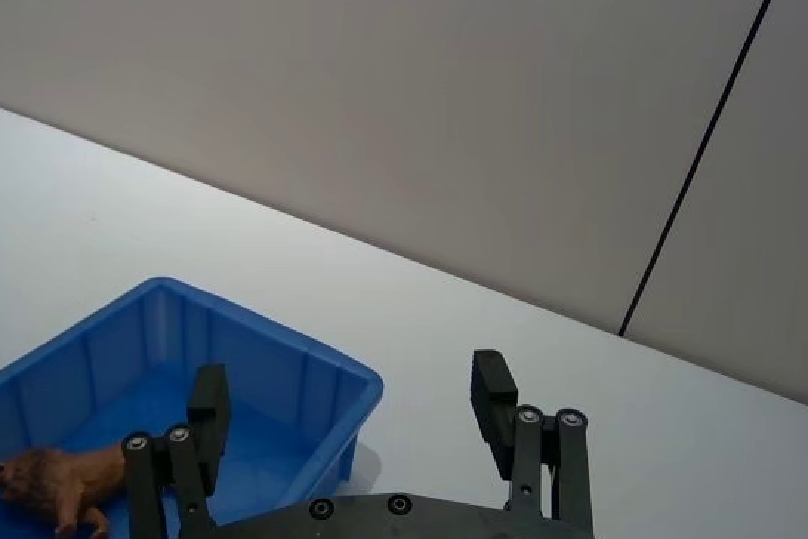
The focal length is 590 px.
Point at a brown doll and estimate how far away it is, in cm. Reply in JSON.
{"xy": [61, 484], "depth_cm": 29.7}
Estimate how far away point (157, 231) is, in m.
0.589
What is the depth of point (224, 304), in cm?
38.6
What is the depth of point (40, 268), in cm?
51.3
